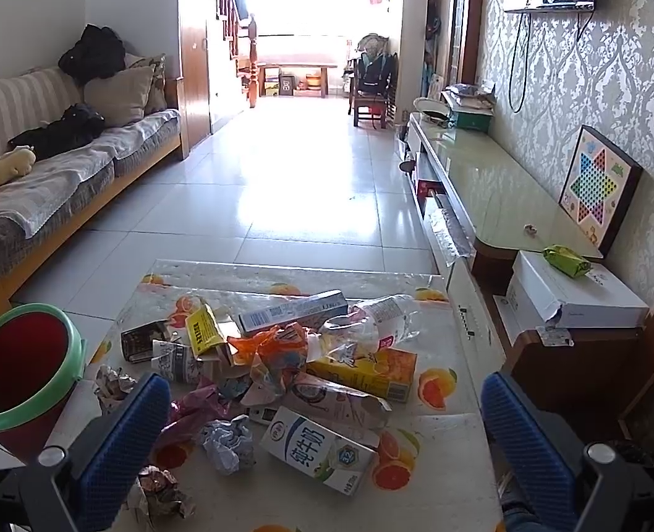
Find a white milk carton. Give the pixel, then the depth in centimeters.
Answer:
(322, 451), 33.9 centimeters

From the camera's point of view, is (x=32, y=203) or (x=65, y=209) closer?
(x=32, y=203)

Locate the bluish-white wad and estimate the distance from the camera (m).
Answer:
[230,441], 0.332 m

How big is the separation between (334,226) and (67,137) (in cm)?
144.2

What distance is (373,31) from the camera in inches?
137.54

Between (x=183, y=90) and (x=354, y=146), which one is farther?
(x=354, y=146)

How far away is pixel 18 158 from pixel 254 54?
3.183 meters

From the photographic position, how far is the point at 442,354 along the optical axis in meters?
0.509

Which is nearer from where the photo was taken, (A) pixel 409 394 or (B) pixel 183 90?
(A) pixel 409 394

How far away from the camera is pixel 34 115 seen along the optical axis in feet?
4.864

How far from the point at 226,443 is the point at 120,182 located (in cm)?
173.9

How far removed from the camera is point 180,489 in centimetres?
32.9

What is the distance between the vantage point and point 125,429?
0.084 metres

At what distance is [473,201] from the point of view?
1074 mm

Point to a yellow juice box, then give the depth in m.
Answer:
(369, 370), 0.439 m

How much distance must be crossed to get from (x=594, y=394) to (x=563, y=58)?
3.683 ft

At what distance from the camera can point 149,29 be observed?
204.3cm

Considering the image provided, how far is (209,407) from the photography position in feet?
1.233

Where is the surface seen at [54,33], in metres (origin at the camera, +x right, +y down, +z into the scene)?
(-1.819, -1.553, 1.680)

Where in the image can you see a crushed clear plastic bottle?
(378, 318)

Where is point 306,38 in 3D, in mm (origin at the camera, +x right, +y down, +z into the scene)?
(-252, -2869, 4195)
